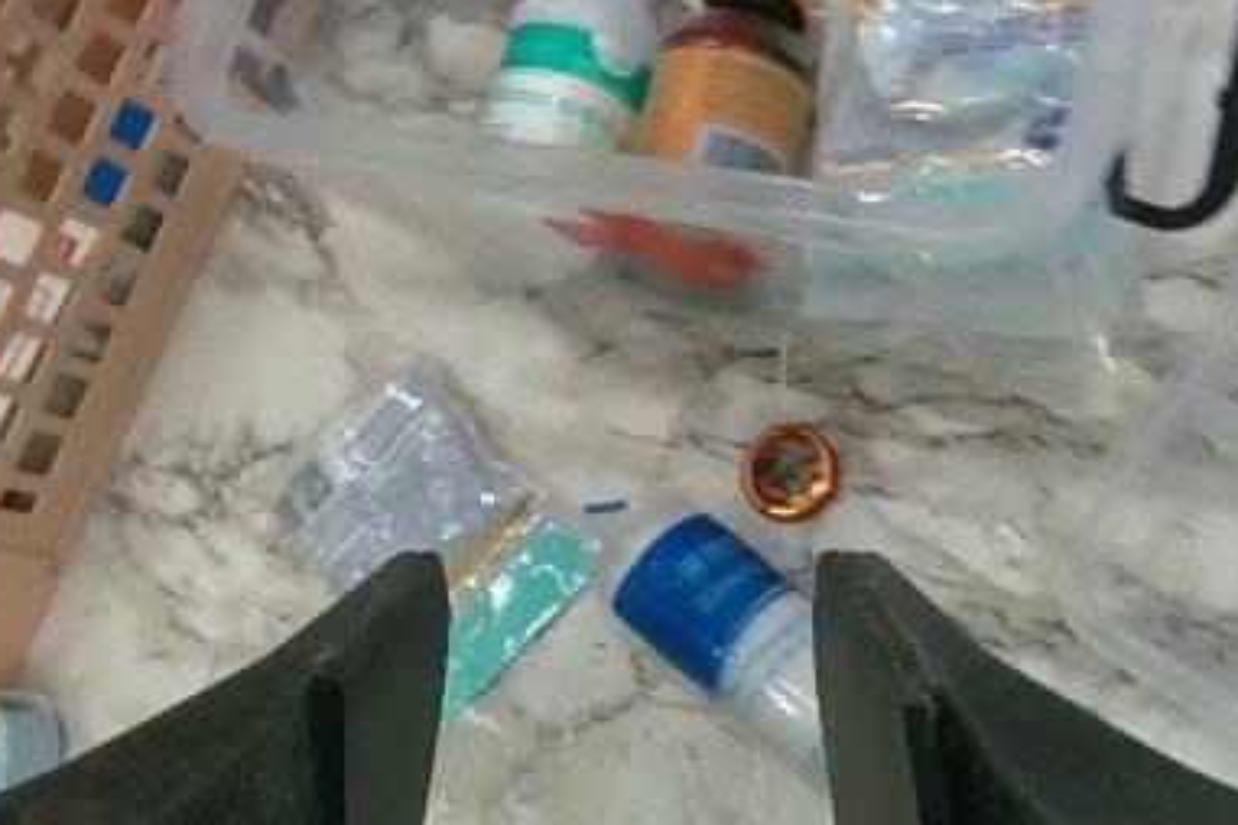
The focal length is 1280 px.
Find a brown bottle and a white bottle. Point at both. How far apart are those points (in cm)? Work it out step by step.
Brown bottle: at (729, 102), depth ≈ 32.8 cm
White bottle: at (693, 589), depth ≈ 31.3 cm
Difference across the image ≈ 12.3 cm
Depth difference = 32.8 - 31.3 = 1.5 cm
Straight-line distance = sqrt(difference across the image^2 + depth difference^2) = sqrt(12.3^2 + 1.5^2) = 12.4 cm
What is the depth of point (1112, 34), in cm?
21.4
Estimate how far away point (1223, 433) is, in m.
0.304
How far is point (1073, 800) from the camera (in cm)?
7.6
